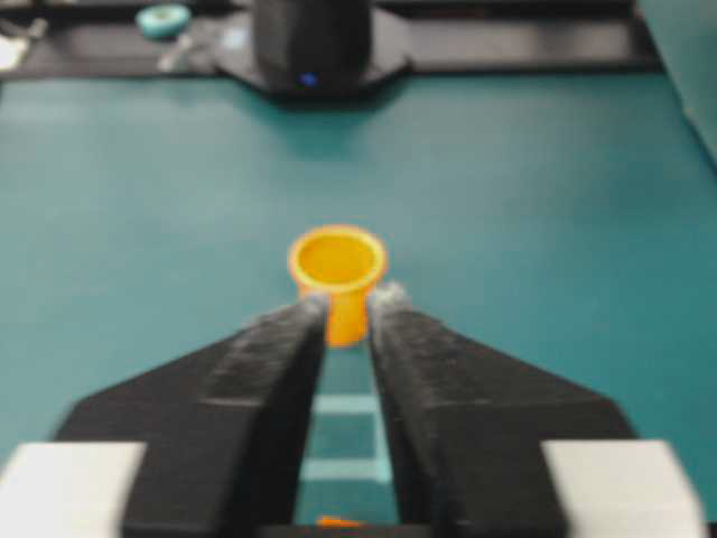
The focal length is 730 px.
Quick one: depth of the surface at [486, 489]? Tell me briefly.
The surface at [486, 489] appears at a camera distance of 7.7cm.

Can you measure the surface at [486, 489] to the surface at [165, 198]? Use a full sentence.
From the surface at [486, 489] to the surface at [165, 198] it is 54.6cm.

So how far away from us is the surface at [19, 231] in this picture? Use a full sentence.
The camera's distance to the surface at [19, 231] comes out to 55.5cm.

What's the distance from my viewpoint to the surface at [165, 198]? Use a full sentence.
The z-distance from the camera to the surface at [165, 198] is 59.0cm.

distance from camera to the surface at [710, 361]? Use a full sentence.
The camera sees the surface at [710, 361] at a depth of 48.1cm.

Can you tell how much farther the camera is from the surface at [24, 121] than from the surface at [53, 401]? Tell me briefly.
Depth-wise, the surface at [24, 121] exceeds the surface at [53, 401] by 21.8cm.

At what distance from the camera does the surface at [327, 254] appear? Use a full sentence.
From the viewpoint of this photo, the surface at [327, 254] is 48.3cm away.

